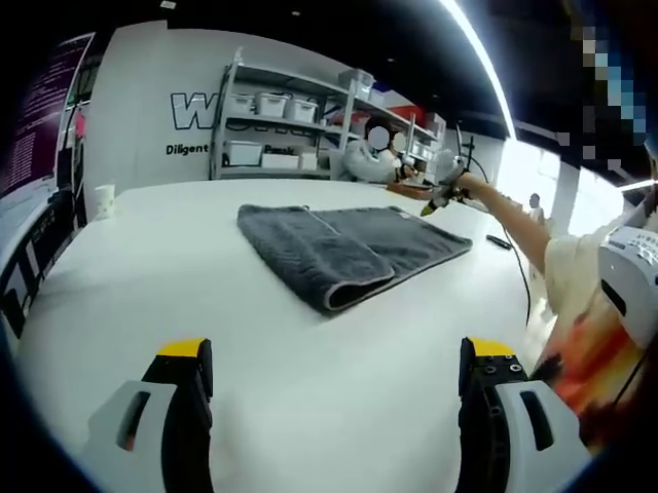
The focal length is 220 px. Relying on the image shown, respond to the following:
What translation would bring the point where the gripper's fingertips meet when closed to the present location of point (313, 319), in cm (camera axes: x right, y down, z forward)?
(-1.8, 2.5, 8.7)

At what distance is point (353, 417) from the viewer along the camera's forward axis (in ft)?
0.384

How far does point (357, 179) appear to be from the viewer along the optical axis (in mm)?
1712

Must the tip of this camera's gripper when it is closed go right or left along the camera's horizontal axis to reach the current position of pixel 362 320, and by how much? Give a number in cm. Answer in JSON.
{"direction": "right", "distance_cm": 3.3}

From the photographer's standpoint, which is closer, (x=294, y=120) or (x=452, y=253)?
(x=452, y=253)

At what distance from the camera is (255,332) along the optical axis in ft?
0.591

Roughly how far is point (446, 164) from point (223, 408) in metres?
0.587

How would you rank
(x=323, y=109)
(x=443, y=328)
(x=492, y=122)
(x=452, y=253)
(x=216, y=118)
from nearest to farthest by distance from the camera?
(x=443, y=328) → (x=452, y=253) → (x=216, y=118) → (x=323, y=109) → (x=492, y=122)

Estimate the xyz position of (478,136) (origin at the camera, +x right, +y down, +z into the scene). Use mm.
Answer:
(4225, -3191, 4689)

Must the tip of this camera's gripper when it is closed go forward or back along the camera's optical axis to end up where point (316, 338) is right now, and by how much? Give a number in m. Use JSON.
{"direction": "forward", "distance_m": 0.064}

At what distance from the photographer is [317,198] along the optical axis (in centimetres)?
75.0

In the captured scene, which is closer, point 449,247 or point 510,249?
point 449,247

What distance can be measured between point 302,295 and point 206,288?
116 millimetres

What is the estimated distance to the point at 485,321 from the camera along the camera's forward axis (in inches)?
9.09

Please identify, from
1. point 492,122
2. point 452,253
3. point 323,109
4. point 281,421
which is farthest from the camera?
point 492,122

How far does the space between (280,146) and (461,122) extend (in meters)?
5.039

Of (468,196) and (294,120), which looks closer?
(468,196)

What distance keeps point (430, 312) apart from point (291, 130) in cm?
306.8

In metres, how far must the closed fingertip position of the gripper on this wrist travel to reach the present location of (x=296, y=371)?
0.062

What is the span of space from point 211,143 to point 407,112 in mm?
4169

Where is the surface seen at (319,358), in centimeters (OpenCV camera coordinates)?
(-1.2, 9.6, 16.6)

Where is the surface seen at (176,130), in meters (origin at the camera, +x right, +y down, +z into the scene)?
(-1.791, -1.309, 1.735)

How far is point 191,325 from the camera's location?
0.166 m

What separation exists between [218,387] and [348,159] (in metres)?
1.715

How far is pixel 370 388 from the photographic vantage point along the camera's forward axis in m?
0.143

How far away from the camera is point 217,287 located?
228 mm

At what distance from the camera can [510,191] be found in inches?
169.92
